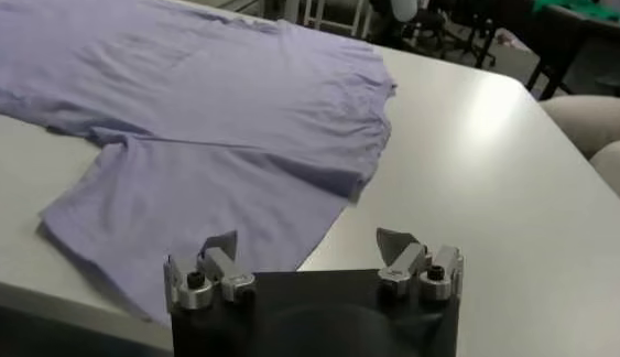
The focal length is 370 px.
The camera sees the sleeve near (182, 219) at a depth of twenty-four centimetres.
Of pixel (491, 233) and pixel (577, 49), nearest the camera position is pixel (491, 233).
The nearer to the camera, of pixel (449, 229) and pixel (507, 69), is pixel (449, 229).
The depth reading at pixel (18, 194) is twenty-four centimetres.
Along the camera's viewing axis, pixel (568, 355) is twenty centimetres out.
